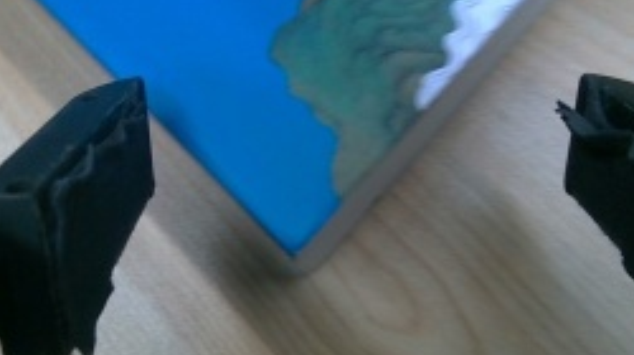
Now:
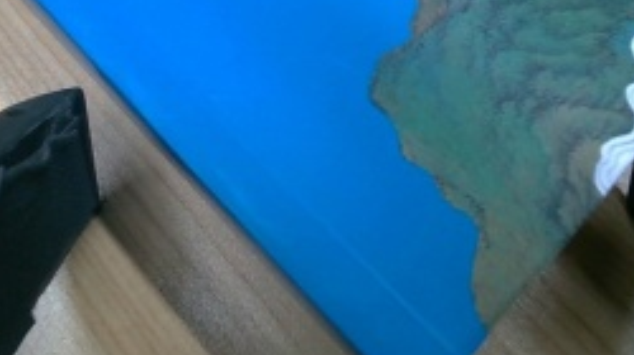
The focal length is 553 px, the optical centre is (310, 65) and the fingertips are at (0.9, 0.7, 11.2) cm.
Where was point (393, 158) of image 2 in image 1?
[282, 95]
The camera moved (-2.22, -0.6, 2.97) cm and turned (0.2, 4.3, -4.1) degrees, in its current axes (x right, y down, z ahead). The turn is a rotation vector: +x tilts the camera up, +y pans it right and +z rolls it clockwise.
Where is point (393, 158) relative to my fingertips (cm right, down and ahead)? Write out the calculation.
Same point in image 1: (282, 95)
Lens distortion: small
Without the rotation = (282, 95) rotated by (-0.2, -4.3, 4.1) degrees = (238, 94)
Shift in x = 238 - 393 = -155 px
Pixels from centre = 238 - 310 = -72 px
Depth = (focal length * move right - pixels from centre * move ahead) / shift = (553 * (-2.22) - (-72) * 2.97) / (-155) = (-1227.66 - (-213.84)) / (-155) = -1013.82 / (-155) = 6.5 cm
Right of the camera = (x - centre x) * depth / focal length = (393 - 310) * 6.5 / 553 = 1.0 cm
Down from the camera = (y - centre y) * depth / focal length = (158 - 65) * 6.5 / 553 = 1.1 cm
Offset = (right, down, depth) - fingertips = (1.0, 1.1, 6.5) - (0.9, 0.7, 11.2) = (0.1, 0.4, -4.7) cm
Would closing now pinch that exact spot? maybe
